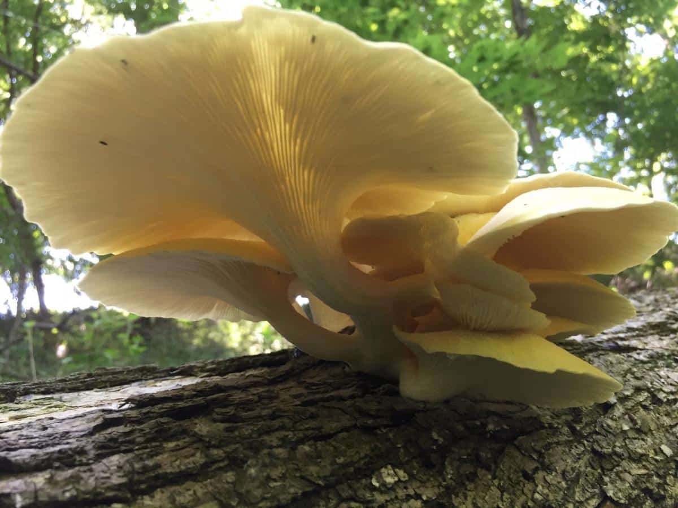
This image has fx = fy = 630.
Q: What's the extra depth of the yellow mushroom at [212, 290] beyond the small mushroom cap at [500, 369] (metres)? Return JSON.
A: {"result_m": 0.034}
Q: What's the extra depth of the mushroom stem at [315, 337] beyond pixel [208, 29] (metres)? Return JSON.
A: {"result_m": 0.062}
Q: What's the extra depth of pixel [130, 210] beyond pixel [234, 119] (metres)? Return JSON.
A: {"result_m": 0.033}
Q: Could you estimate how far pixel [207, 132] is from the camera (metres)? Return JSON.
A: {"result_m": 0.150}
